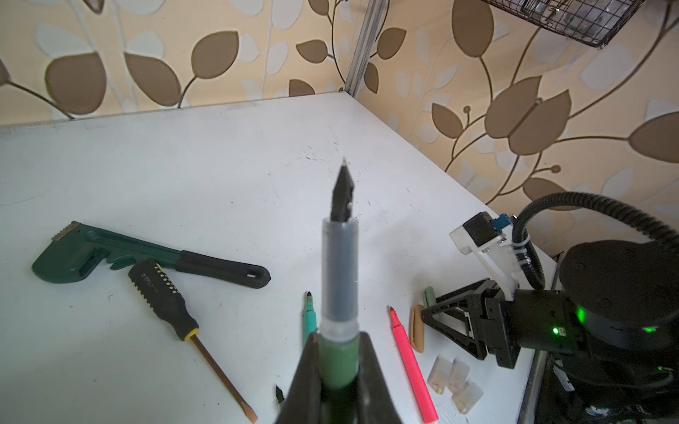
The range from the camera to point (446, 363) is 30 centimetres.
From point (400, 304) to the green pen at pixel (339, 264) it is 31 centimetres.
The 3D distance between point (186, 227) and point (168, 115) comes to 26 centimetres.
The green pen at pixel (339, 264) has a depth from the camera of 6 centimetres.
